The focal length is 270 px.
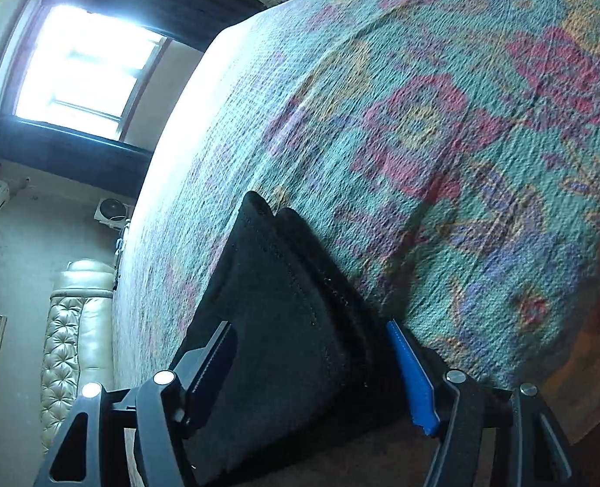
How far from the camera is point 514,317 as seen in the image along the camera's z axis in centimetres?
6.8

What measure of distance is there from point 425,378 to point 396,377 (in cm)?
3.1

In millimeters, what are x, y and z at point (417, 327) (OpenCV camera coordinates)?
(48, 34, 98)

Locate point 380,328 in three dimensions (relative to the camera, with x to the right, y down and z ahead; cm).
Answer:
(3.5, 3.7, 10.8)

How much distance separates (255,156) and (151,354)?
1.332 ft

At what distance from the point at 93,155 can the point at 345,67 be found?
3.211 metres

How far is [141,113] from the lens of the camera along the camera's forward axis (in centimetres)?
233.3

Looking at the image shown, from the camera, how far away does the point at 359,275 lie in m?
0.121

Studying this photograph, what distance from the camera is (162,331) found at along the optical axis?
34.6 centimetres

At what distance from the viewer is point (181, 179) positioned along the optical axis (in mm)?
436

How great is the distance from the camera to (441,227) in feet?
0.320

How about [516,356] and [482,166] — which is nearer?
[516,356]

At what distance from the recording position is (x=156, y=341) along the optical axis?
0.383m

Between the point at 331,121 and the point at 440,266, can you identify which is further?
the point at 331,121

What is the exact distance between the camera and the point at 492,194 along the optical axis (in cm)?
8.2

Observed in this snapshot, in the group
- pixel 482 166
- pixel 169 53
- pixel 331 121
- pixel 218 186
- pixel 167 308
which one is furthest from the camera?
pixel 169 53

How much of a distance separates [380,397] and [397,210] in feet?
0.273

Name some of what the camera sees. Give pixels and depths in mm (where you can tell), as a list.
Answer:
- tufted headboard (75, 336)
- floral cover (463, 148): 93 mm
- pants (284, 314)
- window (79, 65)
